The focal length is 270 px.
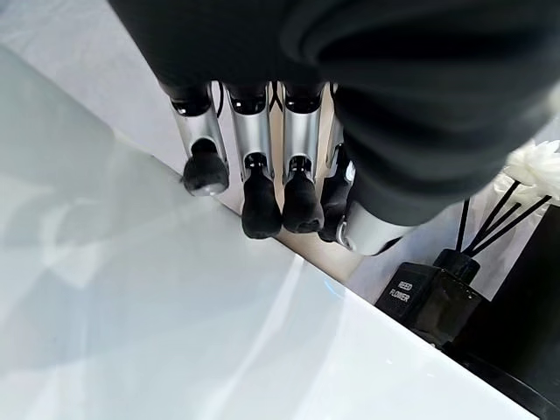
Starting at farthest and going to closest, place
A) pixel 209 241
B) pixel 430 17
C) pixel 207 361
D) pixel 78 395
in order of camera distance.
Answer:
1. pixel 209 241
2. pixel 207 361
3. pixel 78 395
4. pixel 430 17

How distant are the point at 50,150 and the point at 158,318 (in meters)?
0.113

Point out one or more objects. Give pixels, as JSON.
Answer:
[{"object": "dark diffuser bottle", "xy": [428, 297]}]

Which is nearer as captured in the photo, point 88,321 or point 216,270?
point 88,321

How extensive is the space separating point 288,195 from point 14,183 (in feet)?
0.392

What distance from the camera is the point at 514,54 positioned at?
0.029 m

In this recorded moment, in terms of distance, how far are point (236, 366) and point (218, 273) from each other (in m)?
0.041

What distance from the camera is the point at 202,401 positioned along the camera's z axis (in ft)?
0.325

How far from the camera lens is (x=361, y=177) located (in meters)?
0.070

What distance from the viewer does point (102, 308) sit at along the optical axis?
75 millimetres

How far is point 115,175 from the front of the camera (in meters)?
0.138

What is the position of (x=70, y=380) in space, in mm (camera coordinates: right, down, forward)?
(-50, 36, 64)

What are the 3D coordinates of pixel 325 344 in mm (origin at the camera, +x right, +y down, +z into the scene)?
(19, 55, 127)

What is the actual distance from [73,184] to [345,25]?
0.140m

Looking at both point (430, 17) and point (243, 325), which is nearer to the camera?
point (430, 17)

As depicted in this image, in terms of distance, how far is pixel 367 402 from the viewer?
10.2cm

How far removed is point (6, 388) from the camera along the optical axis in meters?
0.059

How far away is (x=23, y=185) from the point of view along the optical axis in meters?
0.120
